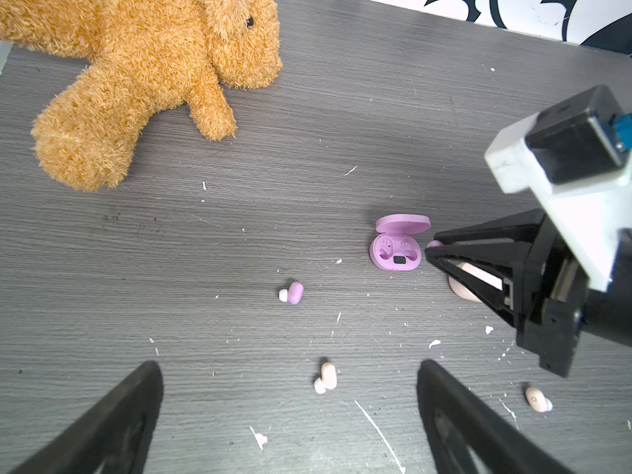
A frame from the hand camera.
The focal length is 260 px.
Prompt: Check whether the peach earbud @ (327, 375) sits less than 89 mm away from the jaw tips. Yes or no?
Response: no

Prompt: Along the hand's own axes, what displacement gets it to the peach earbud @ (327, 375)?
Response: right 42 mm / down 150 mm / forward 108 mm

